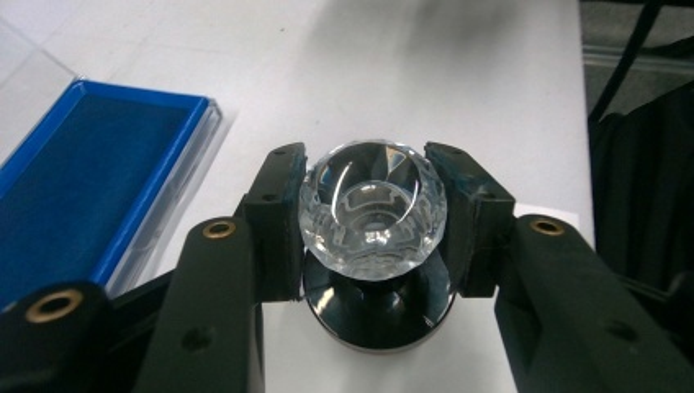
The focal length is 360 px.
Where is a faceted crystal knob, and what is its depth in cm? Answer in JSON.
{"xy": [372, 197], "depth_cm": 9.1}
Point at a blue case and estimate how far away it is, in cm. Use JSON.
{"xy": [85, 176], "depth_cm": 16.7}
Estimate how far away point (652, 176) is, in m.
0.212
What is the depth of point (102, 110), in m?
0.188
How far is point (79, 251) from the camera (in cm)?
14.8
